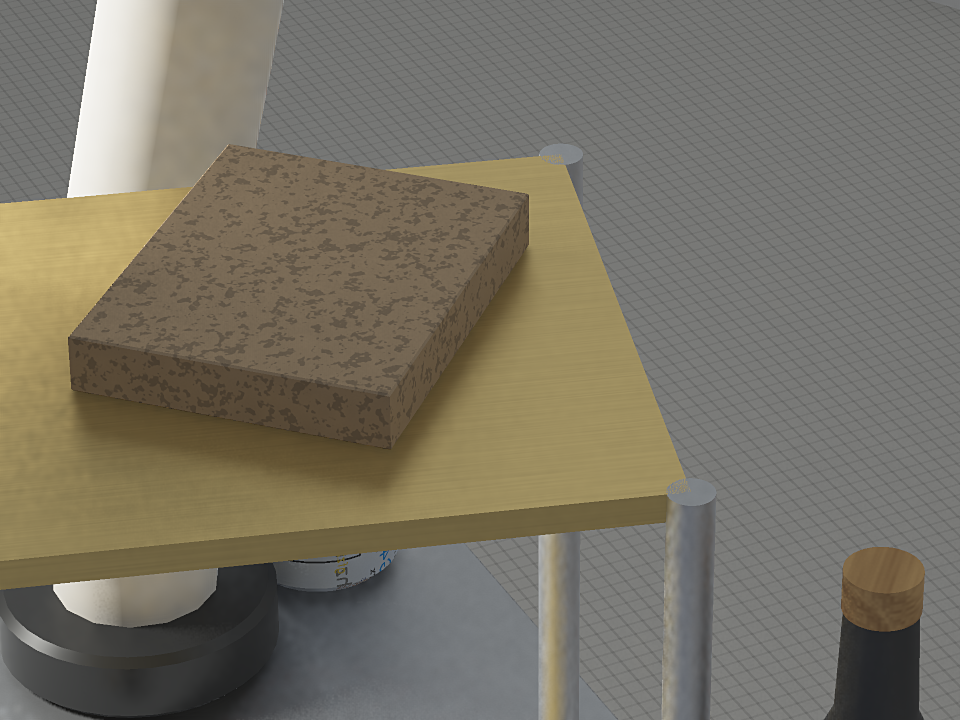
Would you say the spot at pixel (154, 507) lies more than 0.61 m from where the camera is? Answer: yep
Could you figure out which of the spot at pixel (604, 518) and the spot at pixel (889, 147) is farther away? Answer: It would be the spot at pixel (889, 147).
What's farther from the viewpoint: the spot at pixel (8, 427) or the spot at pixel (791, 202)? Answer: That would be the spot at pixel (791, 202).
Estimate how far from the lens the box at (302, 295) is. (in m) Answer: About 1.59 m from the camera.
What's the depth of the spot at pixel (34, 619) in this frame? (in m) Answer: The spot at pixel (34, 619) sits about 1.96 m away.
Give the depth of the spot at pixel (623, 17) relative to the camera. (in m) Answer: I'd say 4.53 m.
